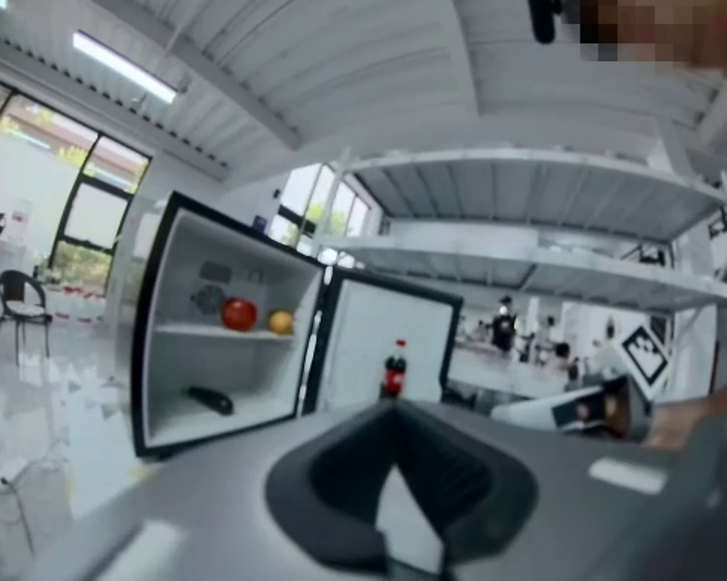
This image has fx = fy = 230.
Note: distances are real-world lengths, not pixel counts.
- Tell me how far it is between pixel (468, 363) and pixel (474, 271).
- 47.5 centimetres.
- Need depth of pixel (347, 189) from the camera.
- 505.1 centimetres.
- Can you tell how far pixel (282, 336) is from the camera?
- 55.7 centimetres.
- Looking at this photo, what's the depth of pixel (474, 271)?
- 98.1 centimetres.
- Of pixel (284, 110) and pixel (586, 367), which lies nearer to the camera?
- Pixel (586, 367).
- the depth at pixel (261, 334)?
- 50.8 centimetres.
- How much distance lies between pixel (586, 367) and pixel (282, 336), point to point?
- 58.5 centimetres.
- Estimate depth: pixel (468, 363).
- 69.3 centimetres.
